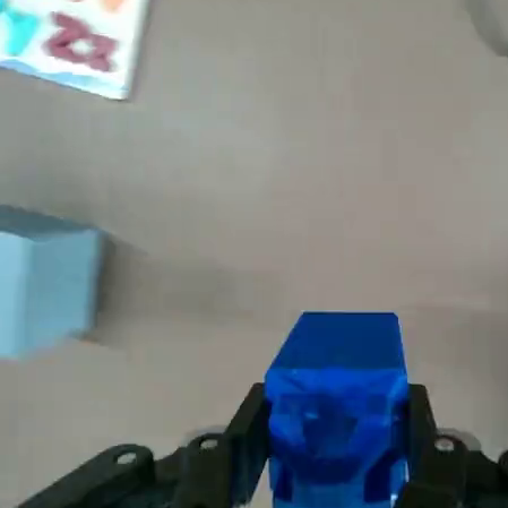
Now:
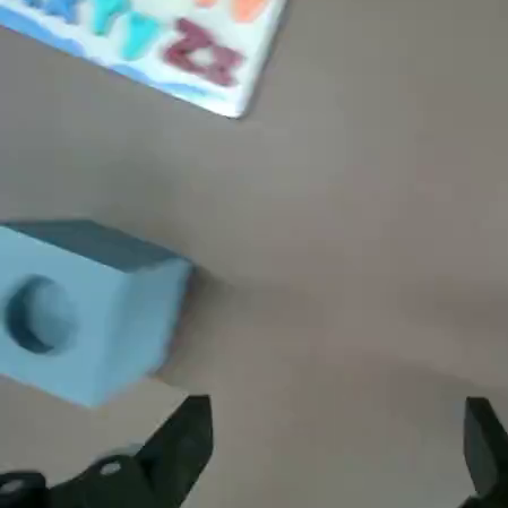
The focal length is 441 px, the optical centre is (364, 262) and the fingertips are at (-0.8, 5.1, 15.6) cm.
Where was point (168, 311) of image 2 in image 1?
[84, 278]
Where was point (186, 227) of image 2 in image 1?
[92, 203]
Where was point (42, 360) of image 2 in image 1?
out of view
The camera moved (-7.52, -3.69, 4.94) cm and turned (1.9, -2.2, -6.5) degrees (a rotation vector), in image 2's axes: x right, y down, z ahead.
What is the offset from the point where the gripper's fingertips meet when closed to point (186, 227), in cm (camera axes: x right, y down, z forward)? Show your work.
In image 1: (92, 203)
Lens distortion: small
Corrected for the turn = (92, 203) rotated by (-1.9, 2.2, 6.5) degrees = (123, 190)
Parallax in x = 123 - 186 = -63 px
Pixels from centre = 123 - 364 = -241 px
Depth = (focal length * move right - pixels from centre * move ahead) / parallax = (441 * (-7.52) - (-241) * 4.94) / (-63) = (-3316.32 - (-1190.54)) / (-63) = -2125.78 / (-63) = 33.7 cm
Right of the camera = (x - centre x) * depth / focal length = (186 - 364) * 33.7 / 441 = -13.6 cm
Down from the camera = (y - centre y) * depth / focal length = (227 - 262) * 33.7 / 441 = -2.7 cm
Offset = (right, down, depth) - fingertips = (-13.6, -2.7, 33.7) - (-0.8, 5.1, 15.6) = (-12.8, -7.8, 18.1) cm
Between the fingers? no
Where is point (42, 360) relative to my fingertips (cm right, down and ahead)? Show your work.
In image 1: out of view, so can't triangulate
Depth by eye: about 26.7 cm
Right of the camera: about -19.7 cm
Down from the camera: about 6.0 cm
Offset = (right, down, depth) - fingertips = (-19.7, 6.0, 26.7) - (-0.8, 5.1, 15.6) = (-18.9, 0.9, 11.1) cm
Between the fingers? no
